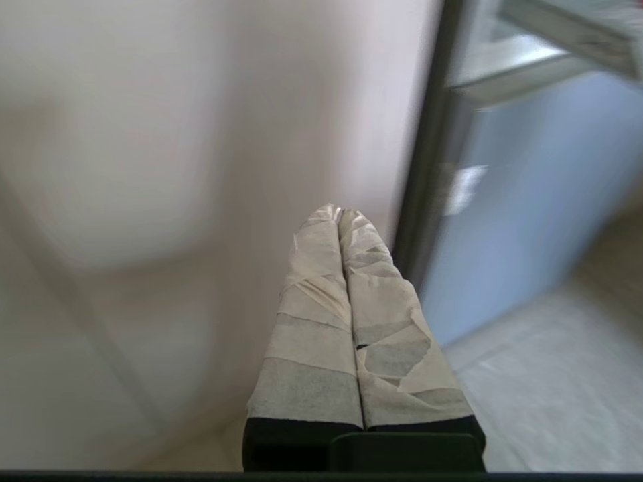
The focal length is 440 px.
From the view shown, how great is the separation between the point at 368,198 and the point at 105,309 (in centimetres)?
43.0

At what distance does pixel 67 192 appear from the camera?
44.0cm

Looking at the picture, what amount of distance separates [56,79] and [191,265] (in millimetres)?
300

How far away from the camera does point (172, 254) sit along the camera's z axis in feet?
1.890

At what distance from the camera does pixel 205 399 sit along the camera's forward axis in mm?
899

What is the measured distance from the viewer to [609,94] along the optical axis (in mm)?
717

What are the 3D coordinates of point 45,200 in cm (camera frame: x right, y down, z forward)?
(-28.6, -4.2, 43.4)

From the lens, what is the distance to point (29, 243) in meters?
0.456

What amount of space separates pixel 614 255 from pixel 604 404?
21.37 inches

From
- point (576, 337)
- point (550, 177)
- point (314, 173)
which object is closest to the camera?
point (314, 173)

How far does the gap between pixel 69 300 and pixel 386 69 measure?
1.636ft

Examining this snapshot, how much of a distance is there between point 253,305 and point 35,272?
13.82 inches

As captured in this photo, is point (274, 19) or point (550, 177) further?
point (550, 177)

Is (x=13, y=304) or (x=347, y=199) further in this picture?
(x=347, y=199)

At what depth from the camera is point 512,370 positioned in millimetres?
1182

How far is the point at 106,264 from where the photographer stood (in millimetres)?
531

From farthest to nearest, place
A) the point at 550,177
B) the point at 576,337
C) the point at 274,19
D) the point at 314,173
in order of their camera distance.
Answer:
the point at 576,337 > the point at 550,177 > the point at 314,173 > the point at 274,19

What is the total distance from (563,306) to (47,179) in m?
1.355

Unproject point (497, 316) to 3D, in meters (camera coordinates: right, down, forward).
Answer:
(0.487, 0.212, 1.244)

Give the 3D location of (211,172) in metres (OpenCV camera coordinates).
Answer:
(-0.134, -0.083, 0.522)

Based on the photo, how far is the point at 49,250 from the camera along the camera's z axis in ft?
1.558

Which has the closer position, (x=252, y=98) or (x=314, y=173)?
(x=252, y=98)

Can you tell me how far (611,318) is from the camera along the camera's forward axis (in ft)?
4.258
